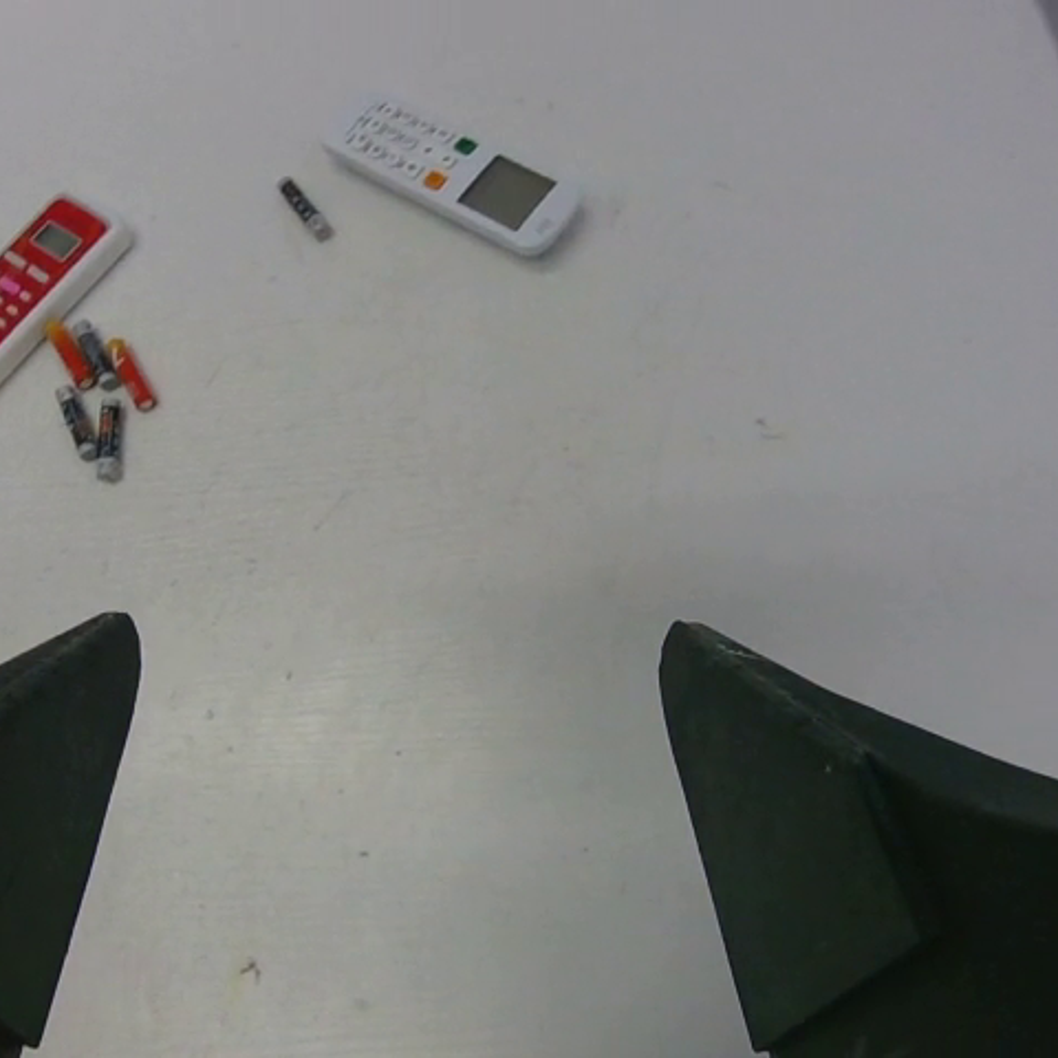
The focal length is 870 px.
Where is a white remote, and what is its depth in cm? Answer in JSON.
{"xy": [419, 155], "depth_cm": 43.9}
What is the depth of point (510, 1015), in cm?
31.7
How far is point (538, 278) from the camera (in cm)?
42.7
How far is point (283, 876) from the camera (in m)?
0.345
